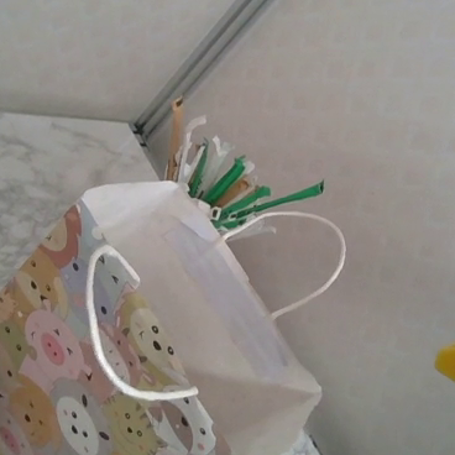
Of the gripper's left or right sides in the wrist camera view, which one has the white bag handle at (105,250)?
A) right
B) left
B
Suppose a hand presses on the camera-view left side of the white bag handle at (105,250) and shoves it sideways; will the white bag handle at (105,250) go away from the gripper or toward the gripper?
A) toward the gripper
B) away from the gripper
A
